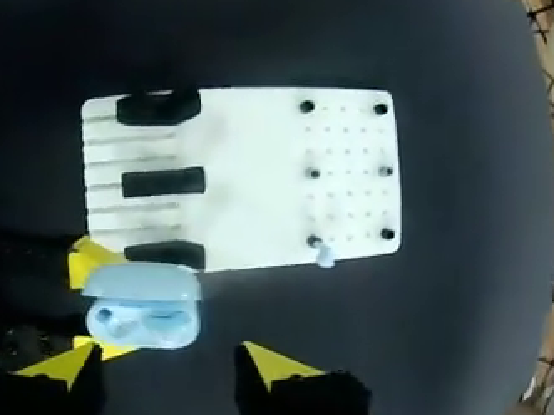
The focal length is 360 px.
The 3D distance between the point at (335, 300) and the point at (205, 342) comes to 133 mm.
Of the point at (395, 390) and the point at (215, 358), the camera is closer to the point at (215, 358).
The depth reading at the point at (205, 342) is 309 mm.
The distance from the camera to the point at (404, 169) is 355 mm.
